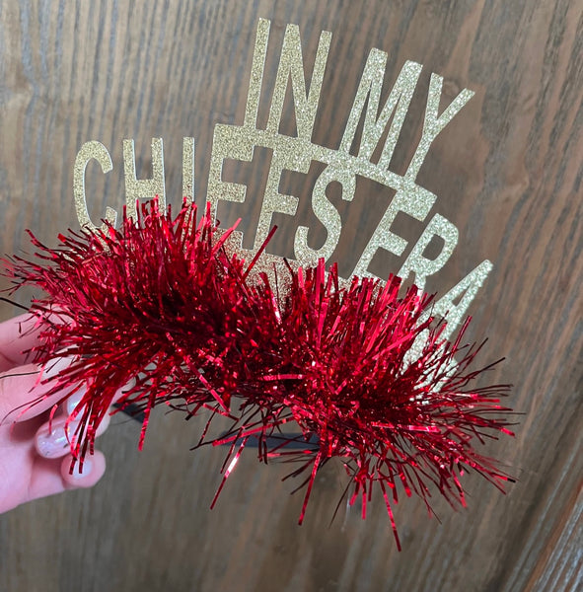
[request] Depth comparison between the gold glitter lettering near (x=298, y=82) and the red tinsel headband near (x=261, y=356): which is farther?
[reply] the gold glitter lettering
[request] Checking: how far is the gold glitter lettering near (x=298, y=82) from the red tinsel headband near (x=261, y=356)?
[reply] 13.6 centimeters
